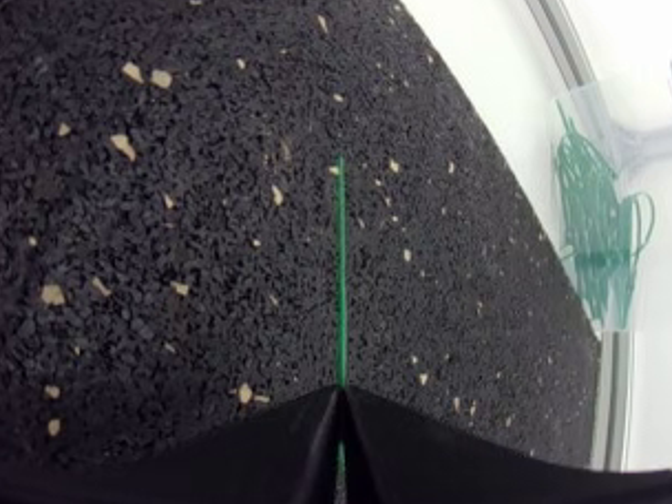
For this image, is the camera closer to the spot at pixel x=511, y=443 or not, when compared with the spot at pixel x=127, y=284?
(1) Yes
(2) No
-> 2
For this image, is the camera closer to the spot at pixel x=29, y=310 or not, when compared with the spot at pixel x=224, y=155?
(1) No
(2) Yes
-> 2
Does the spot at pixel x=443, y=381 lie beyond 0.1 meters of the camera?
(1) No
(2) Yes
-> 2
